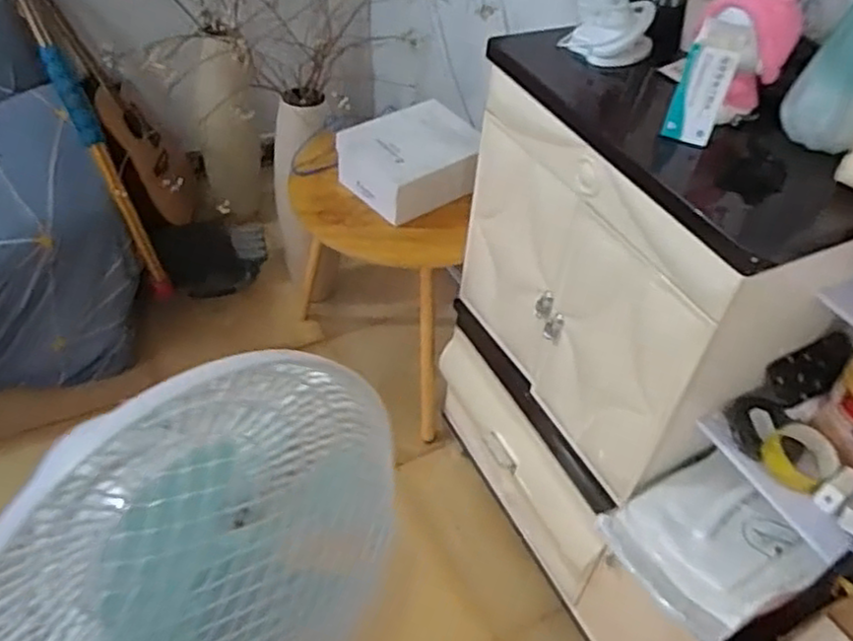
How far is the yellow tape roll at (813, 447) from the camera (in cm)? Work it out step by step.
Opposite edges: (774, 430), (821, 485)
Physical size ≈ 10.6 cm
Apparent size = √((821 - 774)² + (485 - 430)²) = 72 px
Focal length ≈ 680 px
Depth = focal length × physical size / apparent size = 680 × 10.6 / 72 = 100.1 cm
